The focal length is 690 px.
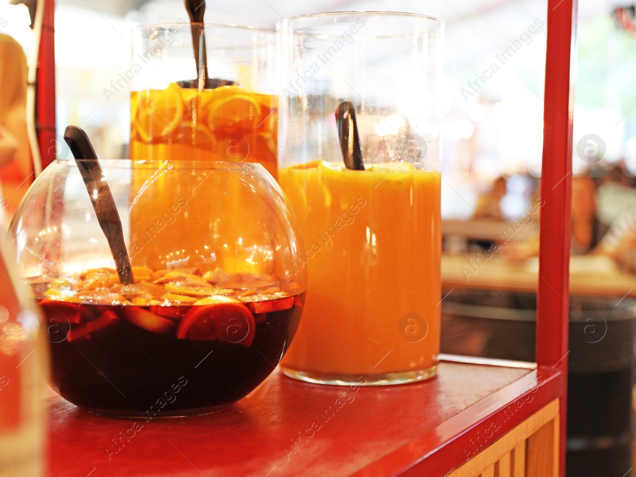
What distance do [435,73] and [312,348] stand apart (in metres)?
0.29

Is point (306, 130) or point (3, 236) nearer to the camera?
point (3, 236)

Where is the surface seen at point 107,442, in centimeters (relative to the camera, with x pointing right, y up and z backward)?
(-14, -13, -46)

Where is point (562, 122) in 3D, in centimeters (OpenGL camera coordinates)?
(24, 11, -68)

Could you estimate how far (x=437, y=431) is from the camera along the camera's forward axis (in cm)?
49

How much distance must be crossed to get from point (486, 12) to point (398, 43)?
22.3ft

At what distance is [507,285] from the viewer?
291cm

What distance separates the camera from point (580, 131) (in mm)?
6582

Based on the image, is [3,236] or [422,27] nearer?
[3,236]

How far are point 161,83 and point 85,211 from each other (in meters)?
0.20

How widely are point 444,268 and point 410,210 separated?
105 inches

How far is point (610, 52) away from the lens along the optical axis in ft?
23.8

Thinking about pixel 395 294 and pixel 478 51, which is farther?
pixel 478 51

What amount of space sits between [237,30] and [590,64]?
7718 millimetres

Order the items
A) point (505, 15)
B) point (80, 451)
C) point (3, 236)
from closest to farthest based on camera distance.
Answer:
point (3, 236)
point (80, 451)
point (505, 15)

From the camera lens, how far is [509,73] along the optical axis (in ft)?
25.5

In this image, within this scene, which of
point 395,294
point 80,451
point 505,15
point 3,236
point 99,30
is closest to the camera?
point 3,236

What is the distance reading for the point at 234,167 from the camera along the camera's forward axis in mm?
533

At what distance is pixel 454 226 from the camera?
15.6 feet

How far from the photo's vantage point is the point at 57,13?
4533mm

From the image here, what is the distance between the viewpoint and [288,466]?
42 cm

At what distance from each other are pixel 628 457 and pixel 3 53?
1.62 meters

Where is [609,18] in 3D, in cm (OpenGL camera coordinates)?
(279, 210, -660)
